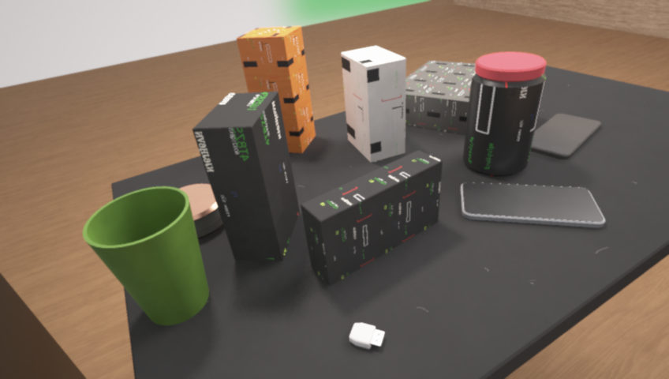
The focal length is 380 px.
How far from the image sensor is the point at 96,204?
1.736m

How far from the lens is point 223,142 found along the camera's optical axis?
348 millimetres

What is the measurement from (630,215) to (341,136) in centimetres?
42.6

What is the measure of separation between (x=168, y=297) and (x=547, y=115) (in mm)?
663

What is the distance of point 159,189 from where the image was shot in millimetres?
363

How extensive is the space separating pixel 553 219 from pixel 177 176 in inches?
21.18

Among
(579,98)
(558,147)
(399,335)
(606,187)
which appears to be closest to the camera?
(399,335)

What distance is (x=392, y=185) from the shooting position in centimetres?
37.8

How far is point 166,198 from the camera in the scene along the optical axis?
367 millimetres

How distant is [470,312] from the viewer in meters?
0.346

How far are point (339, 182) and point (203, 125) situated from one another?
24.5 centimetres

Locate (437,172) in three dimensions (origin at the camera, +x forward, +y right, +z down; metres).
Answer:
(0.413, 0.112, -0.019)

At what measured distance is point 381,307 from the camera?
0.360 m

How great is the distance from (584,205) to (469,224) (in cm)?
13.7

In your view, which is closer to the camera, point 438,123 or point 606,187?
point 606,187

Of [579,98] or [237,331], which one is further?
[579,98]

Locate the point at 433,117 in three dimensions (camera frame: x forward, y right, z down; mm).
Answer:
(654, 171, -125)

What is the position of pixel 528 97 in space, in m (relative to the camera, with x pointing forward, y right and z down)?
(0.458, 0.236, -0.111)

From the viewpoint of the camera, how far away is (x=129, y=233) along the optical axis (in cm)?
36.6

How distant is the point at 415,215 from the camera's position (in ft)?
1.385

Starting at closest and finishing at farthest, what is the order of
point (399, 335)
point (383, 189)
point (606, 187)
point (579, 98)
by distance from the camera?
point (399, 335) < point (383, 189) < point (606, 187) < point (579, 98)

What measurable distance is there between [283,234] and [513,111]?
31.8 centimetres
